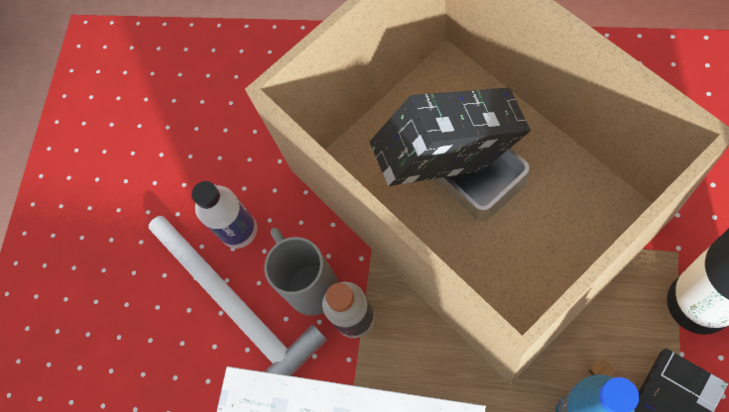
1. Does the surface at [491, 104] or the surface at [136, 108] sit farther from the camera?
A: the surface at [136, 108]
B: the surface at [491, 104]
A: the surface at [136, 108]
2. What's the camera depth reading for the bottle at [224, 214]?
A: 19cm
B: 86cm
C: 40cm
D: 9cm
B: 86cm
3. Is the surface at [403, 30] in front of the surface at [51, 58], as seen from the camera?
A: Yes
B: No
A: Yes
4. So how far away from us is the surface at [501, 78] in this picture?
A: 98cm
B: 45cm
A: 98cm
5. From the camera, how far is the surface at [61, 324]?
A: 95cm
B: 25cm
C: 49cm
A: 95cm
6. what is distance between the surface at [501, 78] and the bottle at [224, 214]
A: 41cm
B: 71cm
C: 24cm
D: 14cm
A: 41cm
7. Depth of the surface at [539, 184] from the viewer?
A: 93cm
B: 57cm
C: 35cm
A: 93cm
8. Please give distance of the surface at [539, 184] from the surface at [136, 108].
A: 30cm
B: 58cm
B: 58cm
